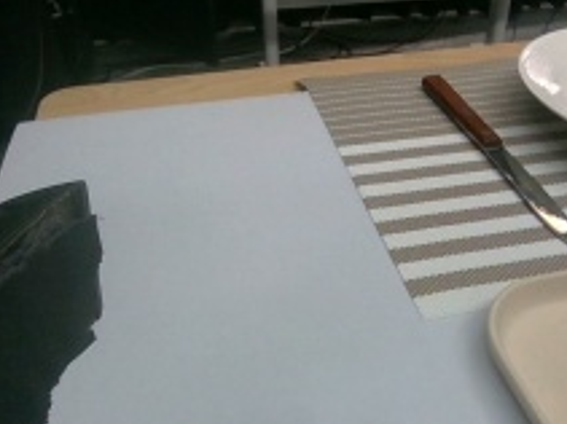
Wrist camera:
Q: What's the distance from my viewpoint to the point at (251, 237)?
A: approximately 12.0 inches
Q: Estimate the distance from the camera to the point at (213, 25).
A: approximately 66.1 inches
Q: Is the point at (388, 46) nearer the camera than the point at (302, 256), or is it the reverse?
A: the point at (302, 256)
